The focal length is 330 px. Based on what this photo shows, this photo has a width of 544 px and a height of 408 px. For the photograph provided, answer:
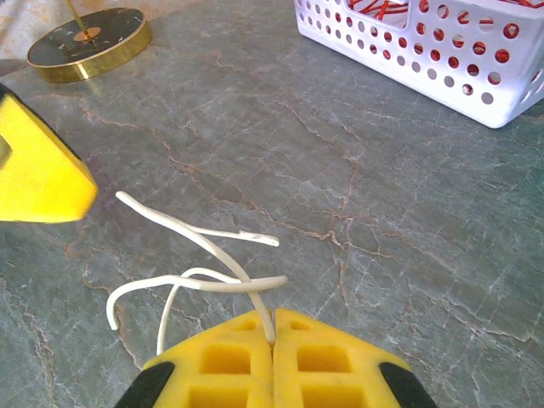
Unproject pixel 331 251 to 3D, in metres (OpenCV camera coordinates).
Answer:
(0.032, 0.029, 0.194)

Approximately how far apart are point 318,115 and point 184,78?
0.531 feet

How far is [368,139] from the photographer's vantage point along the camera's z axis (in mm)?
247

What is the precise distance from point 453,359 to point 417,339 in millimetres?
16

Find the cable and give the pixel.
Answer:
[214,249]

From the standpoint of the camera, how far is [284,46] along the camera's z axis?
14.06 inches

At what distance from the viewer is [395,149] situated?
0.24 meters

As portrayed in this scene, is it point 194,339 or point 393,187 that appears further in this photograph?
point 393,187

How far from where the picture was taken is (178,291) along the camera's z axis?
0.19m

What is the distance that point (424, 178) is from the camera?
216 mm

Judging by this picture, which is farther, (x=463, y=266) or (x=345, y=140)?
(x=345, y=140)

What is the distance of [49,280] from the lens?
8.43 inches

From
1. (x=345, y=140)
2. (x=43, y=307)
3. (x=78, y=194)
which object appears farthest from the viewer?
(x=345, y=140)

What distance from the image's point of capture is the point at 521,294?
16.2 centimetres

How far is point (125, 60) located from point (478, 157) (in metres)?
0.39

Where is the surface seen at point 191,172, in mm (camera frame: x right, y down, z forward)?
(-65, -22, 256)

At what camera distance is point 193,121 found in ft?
0.97
